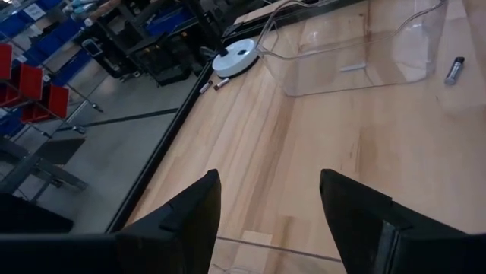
TCP delta to the dark Duracell battery	Right: 261 millimetres, up: 29 millimetres, forward: 231 millimetres
